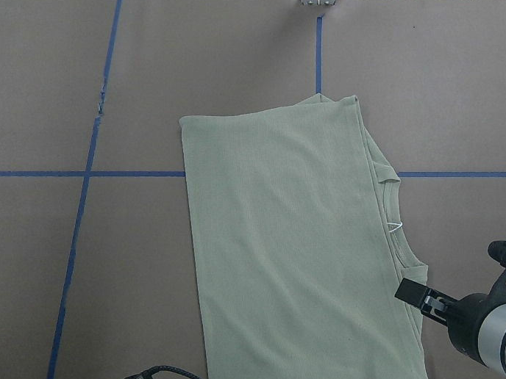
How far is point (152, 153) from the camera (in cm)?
91.0
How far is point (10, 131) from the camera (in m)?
0.927
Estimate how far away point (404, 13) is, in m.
1.028
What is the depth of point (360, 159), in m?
0.901
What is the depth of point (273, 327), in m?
0.792
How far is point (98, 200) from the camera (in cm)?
87.5
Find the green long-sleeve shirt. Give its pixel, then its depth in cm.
(302, 258), 83.2 cm
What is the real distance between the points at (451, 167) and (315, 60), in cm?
33.3
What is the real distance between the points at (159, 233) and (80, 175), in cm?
18.6
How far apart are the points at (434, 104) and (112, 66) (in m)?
0.609
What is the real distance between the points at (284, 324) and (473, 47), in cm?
64.3
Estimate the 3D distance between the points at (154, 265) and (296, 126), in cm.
34.1
